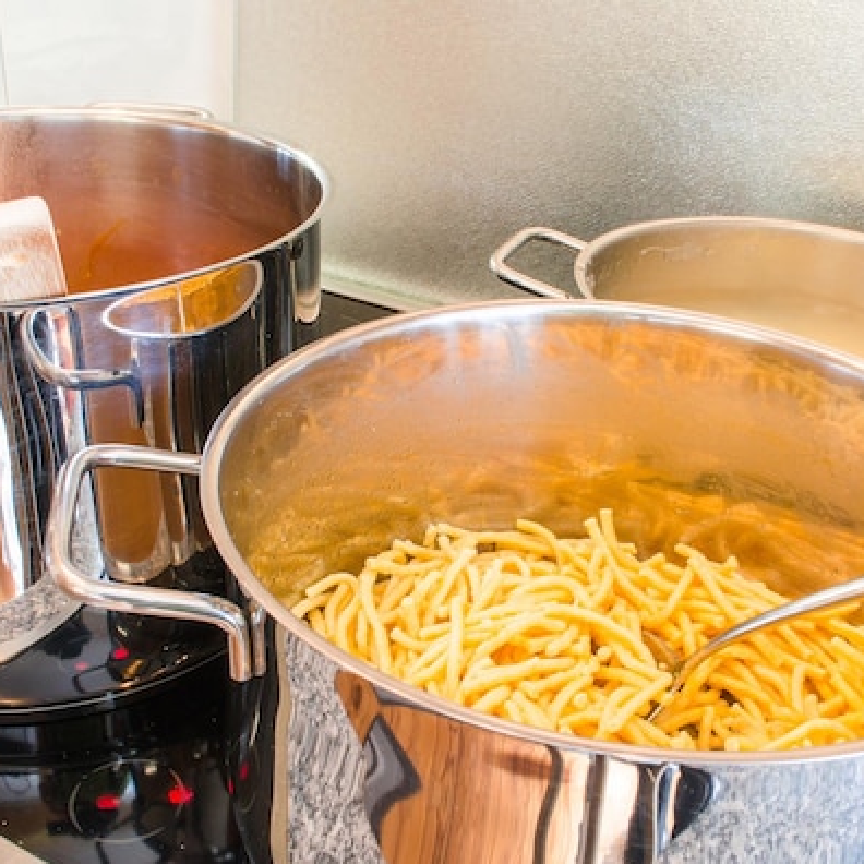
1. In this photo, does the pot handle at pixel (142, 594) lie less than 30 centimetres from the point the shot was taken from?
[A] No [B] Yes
A
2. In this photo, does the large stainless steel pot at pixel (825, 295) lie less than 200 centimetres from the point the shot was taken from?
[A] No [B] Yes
B
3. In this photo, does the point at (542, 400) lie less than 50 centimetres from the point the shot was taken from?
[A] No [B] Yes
A
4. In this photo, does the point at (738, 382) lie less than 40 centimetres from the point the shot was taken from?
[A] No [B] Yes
A
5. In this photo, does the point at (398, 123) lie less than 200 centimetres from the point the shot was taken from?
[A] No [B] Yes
B
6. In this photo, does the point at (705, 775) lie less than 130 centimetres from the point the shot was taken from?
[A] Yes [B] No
A
